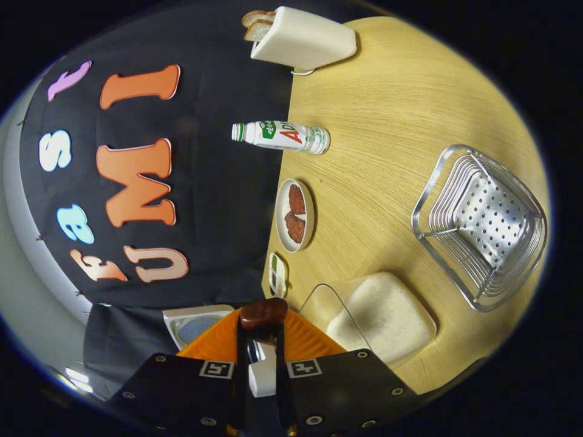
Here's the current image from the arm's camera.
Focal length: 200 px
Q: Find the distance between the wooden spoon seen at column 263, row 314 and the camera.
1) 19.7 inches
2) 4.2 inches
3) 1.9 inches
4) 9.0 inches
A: 2) 4.2 inches
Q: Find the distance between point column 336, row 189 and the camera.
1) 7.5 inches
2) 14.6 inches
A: 2) 14.6 inches
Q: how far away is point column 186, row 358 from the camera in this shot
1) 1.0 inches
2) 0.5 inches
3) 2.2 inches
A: 3) 2.2 inches
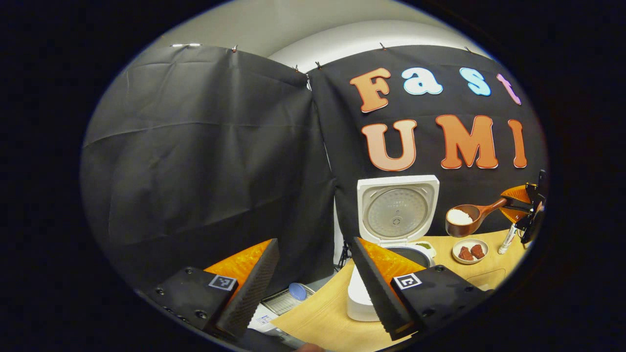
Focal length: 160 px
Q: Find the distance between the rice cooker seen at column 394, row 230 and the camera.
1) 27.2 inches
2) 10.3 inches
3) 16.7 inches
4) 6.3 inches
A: 3) 16.7 inches
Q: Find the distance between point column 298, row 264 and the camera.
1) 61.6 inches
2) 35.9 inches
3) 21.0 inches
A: 2) 35.9 inches
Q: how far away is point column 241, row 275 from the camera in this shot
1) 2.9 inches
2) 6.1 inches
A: 1) 2.9 inches
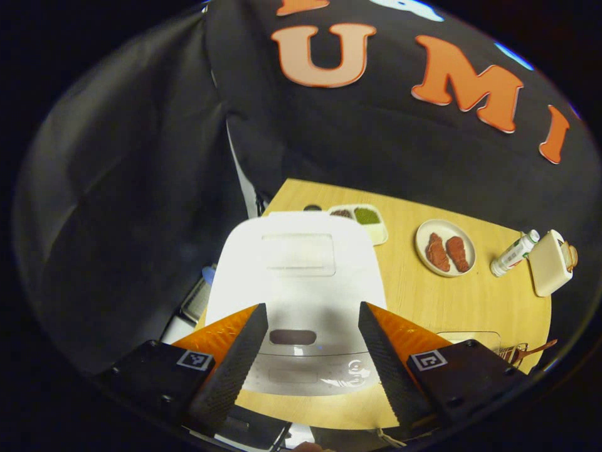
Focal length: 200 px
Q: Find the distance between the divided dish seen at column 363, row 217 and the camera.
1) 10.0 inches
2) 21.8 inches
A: 2) 21.8 inches
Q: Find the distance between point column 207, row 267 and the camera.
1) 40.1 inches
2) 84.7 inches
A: 1) 40.1 inches
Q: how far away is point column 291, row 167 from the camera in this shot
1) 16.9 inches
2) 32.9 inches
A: 2) 32.9 inches
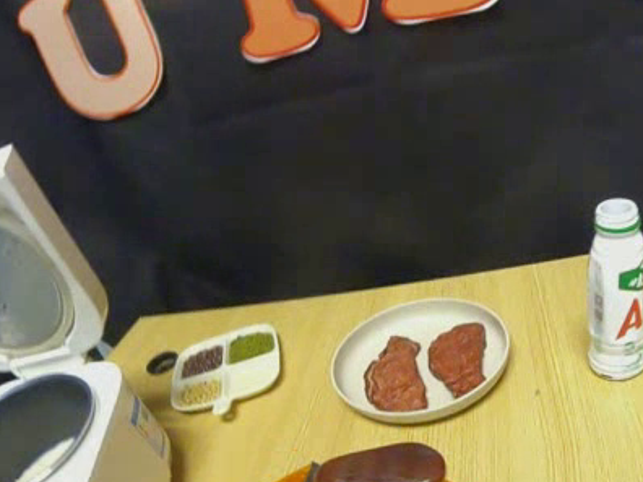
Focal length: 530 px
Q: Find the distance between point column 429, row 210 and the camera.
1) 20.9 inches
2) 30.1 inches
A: 2) 30.1 inches
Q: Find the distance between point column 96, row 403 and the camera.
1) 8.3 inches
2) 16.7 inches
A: 2) 16.7 inches
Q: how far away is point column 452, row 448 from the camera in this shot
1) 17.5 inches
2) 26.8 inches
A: 1) 17.5 inches
